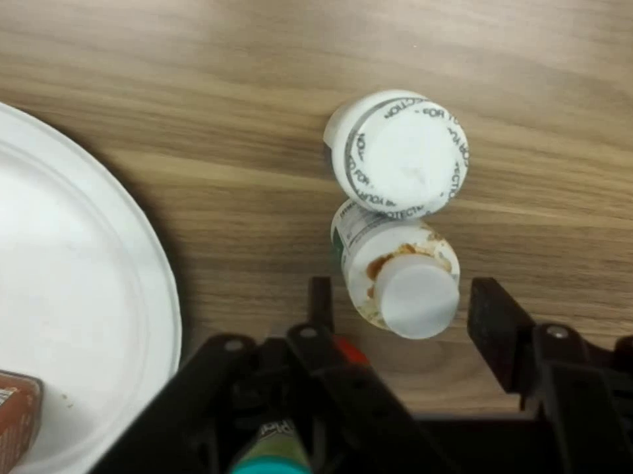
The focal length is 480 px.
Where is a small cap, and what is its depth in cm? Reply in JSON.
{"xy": [415, 296], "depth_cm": 15.7}
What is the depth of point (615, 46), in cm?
23.2
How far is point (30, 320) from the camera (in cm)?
25.3
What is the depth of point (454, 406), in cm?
28.1
